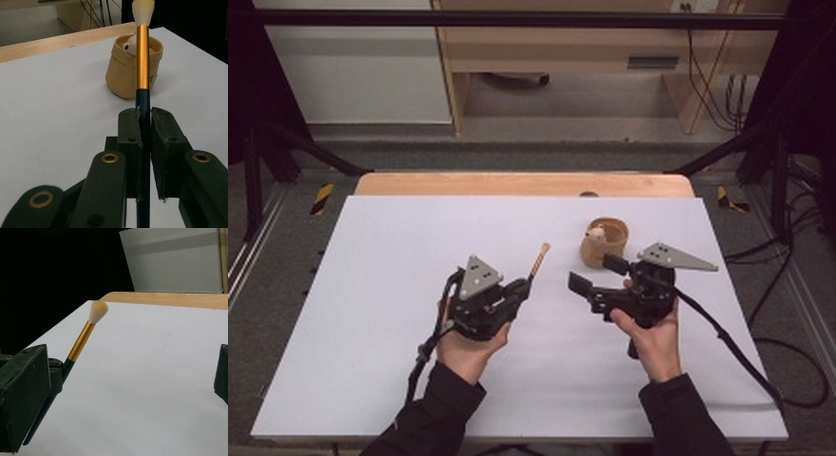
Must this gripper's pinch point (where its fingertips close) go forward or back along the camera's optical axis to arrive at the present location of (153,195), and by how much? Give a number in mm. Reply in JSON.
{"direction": "forward", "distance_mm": 110}

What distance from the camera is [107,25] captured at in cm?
181.1

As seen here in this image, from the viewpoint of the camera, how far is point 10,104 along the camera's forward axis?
30.2 centimetres

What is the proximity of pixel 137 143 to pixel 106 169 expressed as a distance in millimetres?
15

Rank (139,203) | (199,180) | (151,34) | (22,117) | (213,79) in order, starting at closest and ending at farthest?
(199,180) → (139,203) → (22,117) → (213,79) → (151,34)

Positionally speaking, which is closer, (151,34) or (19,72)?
(19,72)

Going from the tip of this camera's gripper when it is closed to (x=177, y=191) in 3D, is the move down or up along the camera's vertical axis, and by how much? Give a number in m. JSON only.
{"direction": "down", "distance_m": 0.023}

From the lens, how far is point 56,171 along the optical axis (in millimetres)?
234

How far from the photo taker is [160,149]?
0.079 metres

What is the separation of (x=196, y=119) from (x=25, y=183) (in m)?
0.248

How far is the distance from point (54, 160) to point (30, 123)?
6.9cm

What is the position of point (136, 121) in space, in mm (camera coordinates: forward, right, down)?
(86, 9, 3)

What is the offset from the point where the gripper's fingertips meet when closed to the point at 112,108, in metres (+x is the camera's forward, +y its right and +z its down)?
(0.200, -0.016, -0.015)

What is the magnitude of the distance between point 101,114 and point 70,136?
0.057 m

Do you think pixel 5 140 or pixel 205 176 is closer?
pixel 205 176

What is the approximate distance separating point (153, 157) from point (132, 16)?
4.614 ft

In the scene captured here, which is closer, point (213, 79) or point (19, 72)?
point (19, 72)

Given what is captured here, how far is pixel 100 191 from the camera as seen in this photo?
2.21 inches

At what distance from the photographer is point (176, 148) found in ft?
0.243

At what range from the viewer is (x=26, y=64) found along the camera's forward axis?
0.373m

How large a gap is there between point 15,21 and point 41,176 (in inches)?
81.19

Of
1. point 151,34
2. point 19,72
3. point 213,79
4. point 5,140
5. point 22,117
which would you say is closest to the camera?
point 5,140

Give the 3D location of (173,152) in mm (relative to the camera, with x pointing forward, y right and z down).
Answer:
(74, 22, 14)

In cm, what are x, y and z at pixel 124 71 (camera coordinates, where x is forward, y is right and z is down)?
(29.9, 1.6, -6.1)

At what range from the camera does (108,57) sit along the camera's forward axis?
16.47 inches

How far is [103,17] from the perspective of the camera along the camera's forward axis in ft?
5.821

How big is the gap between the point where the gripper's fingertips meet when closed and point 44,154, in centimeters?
17.1
